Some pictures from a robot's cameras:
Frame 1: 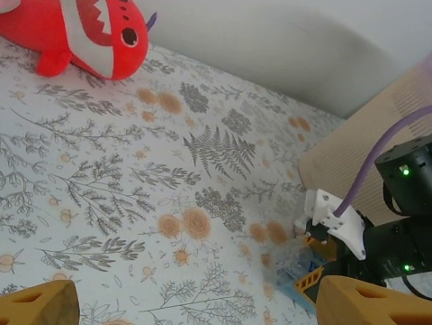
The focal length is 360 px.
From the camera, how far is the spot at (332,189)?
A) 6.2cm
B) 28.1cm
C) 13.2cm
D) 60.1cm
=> D
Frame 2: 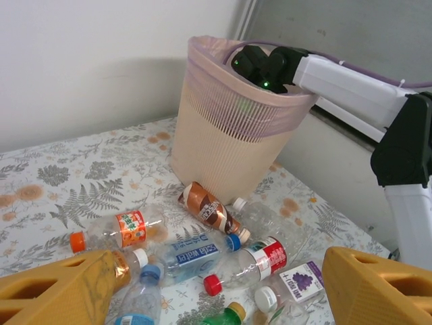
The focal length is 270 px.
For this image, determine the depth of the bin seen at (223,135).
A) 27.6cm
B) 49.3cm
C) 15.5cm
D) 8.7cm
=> B
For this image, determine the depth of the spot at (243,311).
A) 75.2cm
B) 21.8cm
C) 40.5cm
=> C
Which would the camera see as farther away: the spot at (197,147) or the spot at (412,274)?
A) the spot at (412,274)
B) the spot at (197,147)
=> B
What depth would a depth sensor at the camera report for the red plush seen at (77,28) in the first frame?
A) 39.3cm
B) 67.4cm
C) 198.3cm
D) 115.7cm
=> A
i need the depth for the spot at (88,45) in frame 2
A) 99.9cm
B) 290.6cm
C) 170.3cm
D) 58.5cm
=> D
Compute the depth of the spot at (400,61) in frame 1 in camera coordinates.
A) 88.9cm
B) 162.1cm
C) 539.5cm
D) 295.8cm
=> A
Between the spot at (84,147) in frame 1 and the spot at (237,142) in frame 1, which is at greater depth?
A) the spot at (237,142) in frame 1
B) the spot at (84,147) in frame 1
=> A
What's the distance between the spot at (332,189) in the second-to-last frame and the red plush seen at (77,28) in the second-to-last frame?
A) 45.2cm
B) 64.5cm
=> A
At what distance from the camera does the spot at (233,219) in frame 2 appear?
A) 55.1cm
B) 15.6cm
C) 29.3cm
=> A
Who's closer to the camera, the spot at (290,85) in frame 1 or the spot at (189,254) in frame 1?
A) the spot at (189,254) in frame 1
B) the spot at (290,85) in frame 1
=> A
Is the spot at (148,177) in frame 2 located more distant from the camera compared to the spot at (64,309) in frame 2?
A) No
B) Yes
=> B
